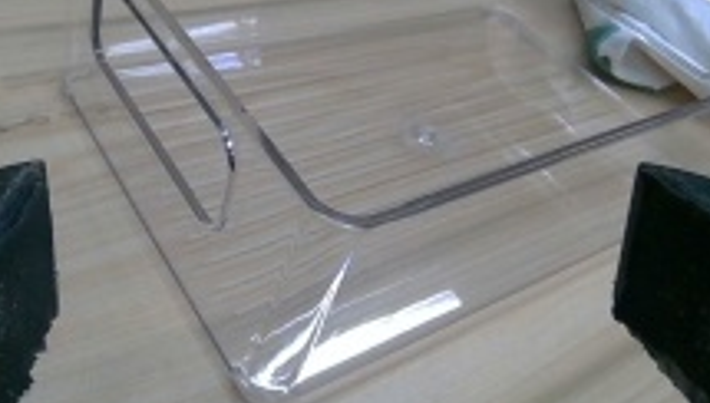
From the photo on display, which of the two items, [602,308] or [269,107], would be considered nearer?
[602,308]

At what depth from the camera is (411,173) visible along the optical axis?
29.4 centimetres

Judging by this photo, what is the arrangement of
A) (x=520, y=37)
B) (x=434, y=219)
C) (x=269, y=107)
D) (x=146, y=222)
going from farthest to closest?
(x=520, y=37) → (x=269, y=107) → (x=146, y=222) → (x=434, y=219)

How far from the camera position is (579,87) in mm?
382

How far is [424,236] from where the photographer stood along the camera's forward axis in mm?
191

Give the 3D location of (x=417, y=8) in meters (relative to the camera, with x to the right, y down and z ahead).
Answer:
(0.034, -0.106, 0.394)

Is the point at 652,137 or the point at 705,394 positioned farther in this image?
the point at 652,137

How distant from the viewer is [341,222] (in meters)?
0.146

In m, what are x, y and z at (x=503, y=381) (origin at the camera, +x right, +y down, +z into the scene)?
(0.046, 0.056, 0.235)

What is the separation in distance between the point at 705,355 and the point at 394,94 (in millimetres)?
253

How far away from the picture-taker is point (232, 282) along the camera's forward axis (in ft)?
0.647

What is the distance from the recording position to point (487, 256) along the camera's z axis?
0.753 ft

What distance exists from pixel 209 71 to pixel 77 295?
0.087 metres

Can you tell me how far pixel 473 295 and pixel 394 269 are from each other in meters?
0.056

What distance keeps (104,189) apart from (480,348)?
136 mm

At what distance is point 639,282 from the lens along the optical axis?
97mm

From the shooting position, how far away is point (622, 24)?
376mm

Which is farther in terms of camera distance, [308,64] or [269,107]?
[308,64]

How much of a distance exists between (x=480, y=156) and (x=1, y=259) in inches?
10.17

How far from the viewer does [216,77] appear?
0.167m

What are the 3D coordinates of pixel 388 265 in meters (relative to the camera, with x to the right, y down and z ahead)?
(0.009, 0.018, 0.203)

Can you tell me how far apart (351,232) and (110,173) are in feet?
0.429

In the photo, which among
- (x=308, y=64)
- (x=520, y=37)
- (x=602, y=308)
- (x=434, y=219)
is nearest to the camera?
(x=434, y=219)
